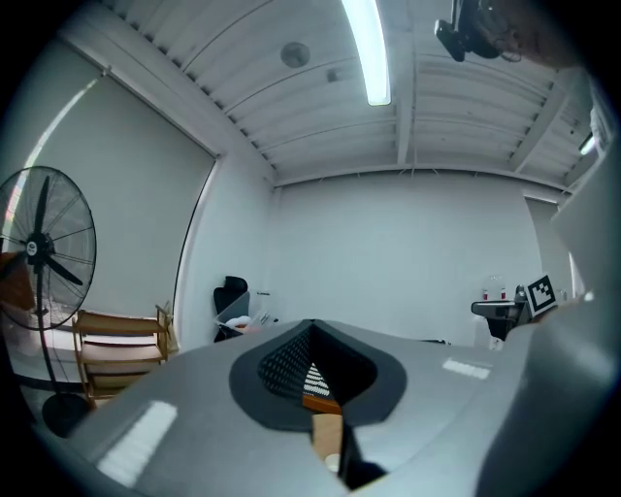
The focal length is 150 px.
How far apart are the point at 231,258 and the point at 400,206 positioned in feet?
6.942

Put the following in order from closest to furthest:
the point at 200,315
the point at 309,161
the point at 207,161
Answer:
the point at 200,315, the point at 207,161, the point at 309,161

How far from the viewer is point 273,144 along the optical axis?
1.686m

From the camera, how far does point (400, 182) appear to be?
166.2 centimetres

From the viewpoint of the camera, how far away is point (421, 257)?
137.3cm

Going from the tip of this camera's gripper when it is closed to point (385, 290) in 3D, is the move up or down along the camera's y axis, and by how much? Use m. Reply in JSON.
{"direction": "down", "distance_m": 0.369}

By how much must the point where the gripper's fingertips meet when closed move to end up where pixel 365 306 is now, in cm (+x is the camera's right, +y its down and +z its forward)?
(55.5, 54.0, 135.5)

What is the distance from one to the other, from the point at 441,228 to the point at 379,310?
1165 mm

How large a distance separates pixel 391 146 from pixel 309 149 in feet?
3.535

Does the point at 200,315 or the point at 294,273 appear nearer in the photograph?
the point at 200,315

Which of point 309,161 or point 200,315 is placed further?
point 309,161

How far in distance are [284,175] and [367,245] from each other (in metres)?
1.687

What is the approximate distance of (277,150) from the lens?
5.911ft

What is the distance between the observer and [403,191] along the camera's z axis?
1.622 m

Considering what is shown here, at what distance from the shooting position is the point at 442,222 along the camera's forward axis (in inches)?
53.45

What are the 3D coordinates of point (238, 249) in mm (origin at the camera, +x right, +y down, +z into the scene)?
(-910, -11, 1679)

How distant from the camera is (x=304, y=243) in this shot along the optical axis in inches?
75.77

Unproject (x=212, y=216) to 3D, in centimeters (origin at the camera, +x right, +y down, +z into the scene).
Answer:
(-105.9, -36.2, 136.4)

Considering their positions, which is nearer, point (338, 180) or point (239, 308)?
point (239, 308)

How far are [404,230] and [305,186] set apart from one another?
1550 mm

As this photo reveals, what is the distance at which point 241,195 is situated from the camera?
1.706m

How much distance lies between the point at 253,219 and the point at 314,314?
147.1 centimetres

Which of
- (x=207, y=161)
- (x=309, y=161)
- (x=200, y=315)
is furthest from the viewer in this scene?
(x=309, y=161)

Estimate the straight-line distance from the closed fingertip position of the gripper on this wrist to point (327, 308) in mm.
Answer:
1621

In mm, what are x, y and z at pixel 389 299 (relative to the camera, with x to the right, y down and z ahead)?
(807, 511, 1395)

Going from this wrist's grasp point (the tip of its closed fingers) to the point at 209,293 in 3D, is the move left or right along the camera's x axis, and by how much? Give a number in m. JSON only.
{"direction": "left", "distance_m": 1.074}

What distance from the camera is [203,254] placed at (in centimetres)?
126.8
